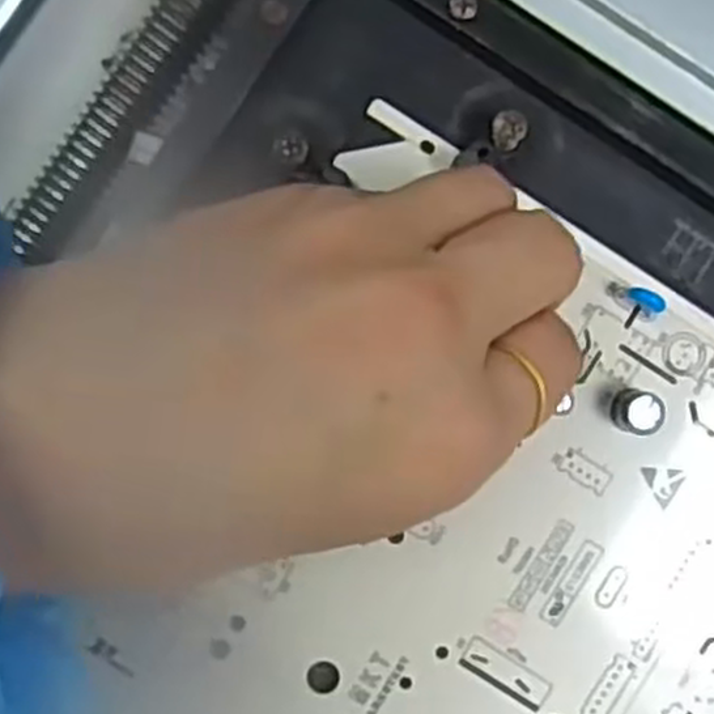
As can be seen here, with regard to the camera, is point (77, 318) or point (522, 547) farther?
point (522, 547)

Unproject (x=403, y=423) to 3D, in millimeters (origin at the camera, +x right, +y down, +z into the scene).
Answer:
(7, 10, 160)

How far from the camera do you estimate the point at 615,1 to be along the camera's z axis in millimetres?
236

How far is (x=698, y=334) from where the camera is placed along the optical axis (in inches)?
9.57

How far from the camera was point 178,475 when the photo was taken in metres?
0.166

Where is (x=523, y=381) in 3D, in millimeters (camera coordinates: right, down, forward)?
(29, 4, 176)

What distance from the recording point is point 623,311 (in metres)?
0.244

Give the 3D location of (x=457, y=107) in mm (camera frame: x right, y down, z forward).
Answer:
(25, -61, 246)

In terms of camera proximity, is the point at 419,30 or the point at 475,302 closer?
the point at 475,302

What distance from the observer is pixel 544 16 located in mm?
240

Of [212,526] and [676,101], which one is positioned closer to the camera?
[212,526]

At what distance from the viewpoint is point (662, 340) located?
244 millimetres

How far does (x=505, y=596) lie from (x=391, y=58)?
13.3 cm

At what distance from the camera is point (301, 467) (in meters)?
0.164

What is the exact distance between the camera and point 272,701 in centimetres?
24.6

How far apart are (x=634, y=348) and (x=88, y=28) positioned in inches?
8.97

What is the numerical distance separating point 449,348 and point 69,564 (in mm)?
71

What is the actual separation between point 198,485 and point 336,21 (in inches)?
5.14

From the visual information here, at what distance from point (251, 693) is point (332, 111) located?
14.1cm

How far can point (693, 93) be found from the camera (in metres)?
0.237

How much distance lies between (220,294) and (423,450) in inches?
1.61
